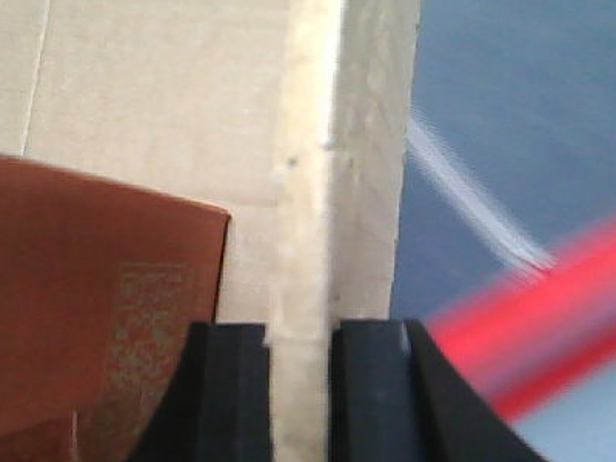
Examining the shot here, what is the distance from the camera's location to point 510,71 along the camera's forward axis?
606 mm

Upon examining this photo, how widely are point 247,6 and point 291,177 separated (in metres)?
0.216

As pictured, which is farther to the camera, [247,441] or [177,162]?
[177,162]

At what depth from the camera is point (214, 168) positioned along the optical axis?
0.956ft

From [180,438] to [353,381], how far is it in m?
0.022

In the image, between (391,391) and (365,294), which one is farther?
(365,294)

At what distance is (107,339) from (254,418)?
110 mm

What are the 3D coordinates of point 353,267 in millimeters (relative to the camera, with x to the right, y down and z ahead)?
(7, 5, 112)

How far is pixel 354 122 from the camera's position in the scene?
10.9 cm

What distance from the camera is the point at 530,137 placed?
0.586m

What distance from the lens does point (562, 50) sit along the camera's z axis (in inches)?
24.16

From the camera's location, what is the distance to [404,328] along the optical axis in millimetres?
101

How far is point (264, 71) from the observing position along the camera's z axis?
0.959ft

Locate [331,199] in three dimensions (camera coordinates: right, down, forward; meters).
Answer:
(0.003, -0.004, 0.097)

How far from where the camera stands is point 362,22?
0.109 metres

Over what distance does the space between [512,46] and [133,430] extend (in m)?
0.502

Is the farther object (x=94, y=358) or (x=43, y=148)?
(x=43, y=148)

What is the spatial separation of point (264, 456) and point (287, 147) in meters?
0.039

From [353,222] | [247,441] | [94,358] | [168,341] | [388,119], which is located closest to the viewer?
[247,441]

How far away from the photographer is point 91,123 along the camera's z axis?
0.984ft

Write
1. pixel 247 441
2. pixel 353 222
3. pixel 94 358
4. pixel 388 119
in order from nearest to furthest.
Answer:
pixel 247 441 → pixel 353 222 → pixel 388 119 → pixel 94 358

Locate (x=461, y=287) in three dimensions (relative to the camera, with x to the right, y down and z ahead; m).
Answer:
(0.106, 0.038, 0.531)

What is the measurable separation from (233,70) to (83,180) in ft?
0.466
